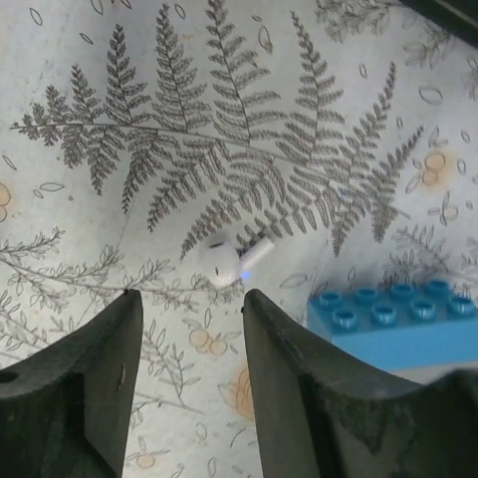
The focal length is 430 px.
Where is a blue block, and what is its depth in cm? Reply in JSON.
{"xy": [405, 326], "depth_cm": 16.6}
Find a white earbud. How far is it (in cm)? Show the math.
Position in the image: (226, 264)
Edge pixels: (217, 235), (247, 269)
Size in the image = sqrt((247 - 217)^2 + (269 - 235)^2) = 45 px
True size: about 2.0 cm
Depth = focal length * true size / size in the image = 430 * 2.0 / 45 = 19.1 cm
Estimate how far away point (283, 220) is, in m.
0.18
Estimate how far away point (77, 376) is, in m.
0.07
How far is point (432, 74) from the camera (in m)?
0.17
